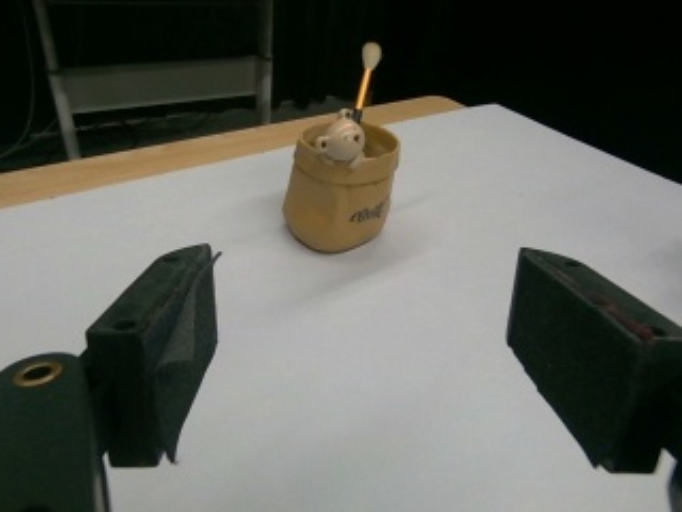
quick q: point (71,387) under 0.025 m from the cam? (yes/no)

No.

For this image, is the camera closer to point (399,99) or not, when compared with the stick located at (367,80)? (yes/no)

No.

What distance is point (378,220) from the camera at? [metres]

It's roughly 0.360 m from the lens.

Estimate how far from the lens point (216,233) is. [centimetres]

Roughly 36.1 cm from the viewpoint.

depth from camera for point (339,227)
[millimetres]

About 340 mm from the camera.

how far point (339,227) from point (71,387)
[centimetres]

Estimated: 28.4 cm.

